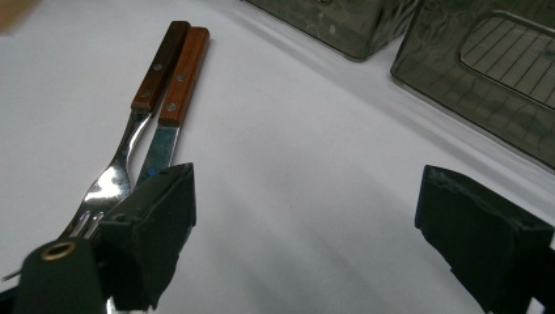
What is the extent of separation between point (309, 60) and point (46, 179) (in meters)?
0.18

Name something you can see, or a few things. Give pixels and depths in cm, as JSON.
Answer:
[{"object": "knife", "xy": [183, 72], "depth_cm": 18.5}, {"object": "fork", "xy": [153, 67], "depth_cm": 18.9}]

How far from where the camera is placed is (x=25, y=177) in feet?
0.48

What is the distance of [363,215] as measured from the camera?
140 mm

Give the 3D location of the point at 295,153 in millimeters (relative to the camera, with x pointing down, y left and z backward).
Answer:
(-2, -10, -162)

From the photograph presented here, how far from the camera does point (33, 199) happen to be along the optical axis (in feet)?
0.46

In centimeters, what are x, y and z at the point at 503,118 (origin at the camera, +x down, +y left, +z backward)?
(-2.2, -13.1, -16.4)

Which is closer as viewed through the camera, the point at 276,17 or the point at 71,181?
the point at 71,181

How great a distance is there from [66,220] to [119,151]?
1.63 inches

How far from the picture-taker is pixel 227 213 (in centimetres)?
13.8

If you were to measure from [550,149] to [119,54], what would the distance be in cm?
28.5

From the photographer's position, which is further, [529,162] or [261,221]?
[529,162]

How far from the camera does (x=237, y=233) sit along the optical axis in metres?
0.13

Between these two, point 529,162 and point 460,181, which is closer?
point 460,181

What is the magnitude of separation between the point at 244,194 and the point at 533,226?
0.11 metres

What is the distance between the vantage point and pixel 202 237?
131 millimetres

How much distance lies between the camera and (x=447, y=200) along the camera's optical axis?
8.0 cm

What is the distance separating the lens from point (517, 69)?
212 mm
